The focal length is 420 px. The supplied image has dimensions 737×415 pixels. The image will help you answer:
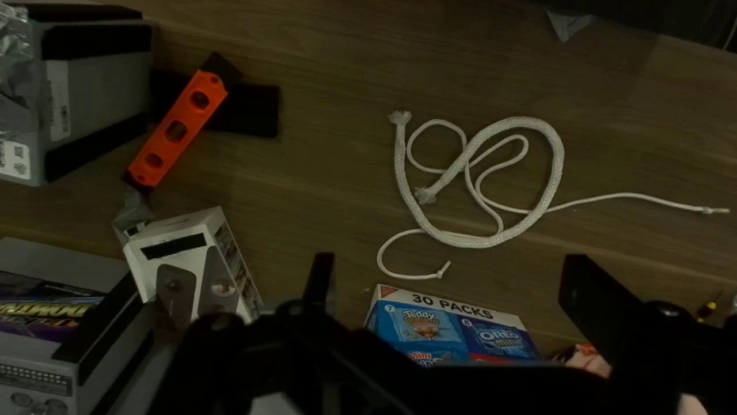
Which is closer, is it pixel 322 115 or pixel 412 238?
pixel 322 115

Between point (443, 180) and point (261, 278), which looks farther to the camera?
point (261, 278)

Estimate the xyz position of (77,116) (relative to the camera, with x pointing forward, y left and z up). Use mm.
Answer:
(395, 274, 88)

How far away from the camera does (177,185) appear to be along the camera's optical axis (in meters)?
0.593

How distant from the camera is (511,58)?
1.682 feet

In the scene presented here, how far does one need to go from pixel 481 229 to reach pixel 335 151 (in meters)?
0.237

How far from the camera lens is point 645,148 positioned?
555 millimetres

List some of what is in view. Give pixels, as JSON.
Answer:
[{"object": "strings", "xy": [471, 241]}]

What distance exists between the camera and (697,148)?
21.79 inches

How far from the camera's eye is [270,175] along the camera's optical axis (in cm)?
58.5

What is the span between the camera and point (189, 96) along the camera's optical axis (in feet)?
1.673

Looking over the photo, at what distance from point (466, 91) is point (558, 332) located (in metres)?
0.427

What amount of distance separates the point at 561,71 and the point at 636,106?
0.364 feet

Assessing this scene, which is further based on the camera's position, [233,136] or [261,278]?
[261,278]

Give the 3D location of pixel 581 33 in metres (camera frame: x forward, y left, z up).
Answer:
(0.499, -0.249, 0.209)

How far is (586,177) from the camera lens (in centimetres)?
57.4

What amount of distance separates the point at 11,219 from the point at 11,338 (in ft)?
0.749

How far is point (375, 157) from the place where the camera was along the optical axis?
57.0cm
